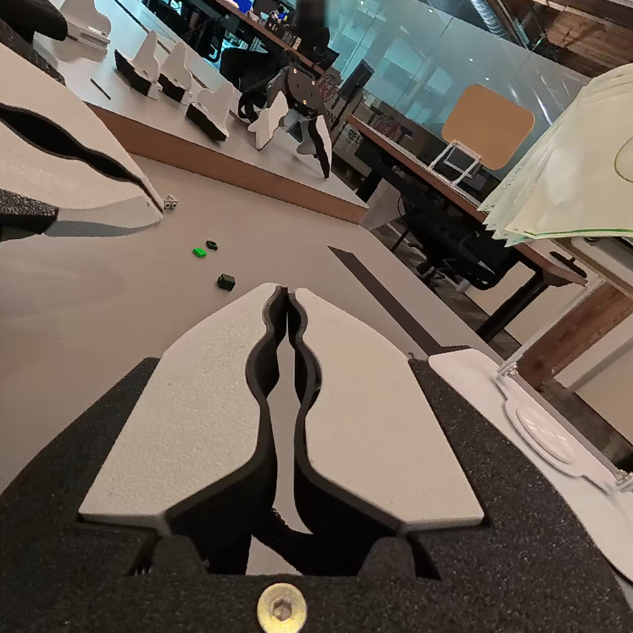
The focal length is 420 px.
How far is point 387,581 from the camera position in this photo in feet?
0.172

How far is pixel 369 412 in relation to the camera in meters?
0.082

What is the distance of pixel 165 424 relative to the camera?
7.6 cm

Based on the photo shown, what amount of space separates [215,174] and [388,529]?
18.28 inches

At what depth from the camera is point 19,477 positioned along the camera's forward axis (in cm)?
6.5

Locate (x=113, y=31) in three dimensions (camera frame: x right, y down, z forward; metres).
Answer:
(-0.330, -0.458, 0.658)

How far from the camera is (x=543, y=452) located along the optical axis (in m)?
0.379

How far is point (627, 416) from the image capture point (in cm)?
322.8

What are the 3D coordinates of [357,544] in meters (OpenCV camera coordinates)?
(0.006, 0.038, 0.070)

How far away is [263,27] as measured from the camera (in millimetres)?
2887

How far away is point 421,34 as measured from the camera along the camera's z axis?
441.9 cm

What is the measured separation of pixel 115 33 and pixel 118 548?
0.815 m

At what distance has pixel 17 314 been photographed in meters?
0.182

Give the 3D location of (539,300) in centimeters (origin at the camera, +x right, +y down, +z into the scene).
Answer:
(180.7, -12.7, 358.0)

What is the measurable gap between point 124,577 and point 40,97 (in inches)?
6.25
